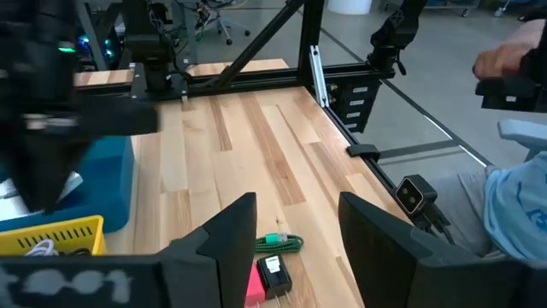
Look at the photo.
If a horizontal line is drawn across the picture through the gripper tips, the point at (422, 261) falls below it.
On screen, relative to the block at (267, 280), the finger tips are higher.
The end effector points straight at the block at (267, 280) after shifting 2.0 centimeters to the left and 18.2 centimeters down.
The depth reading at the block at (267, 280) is 31.2 centimeters.
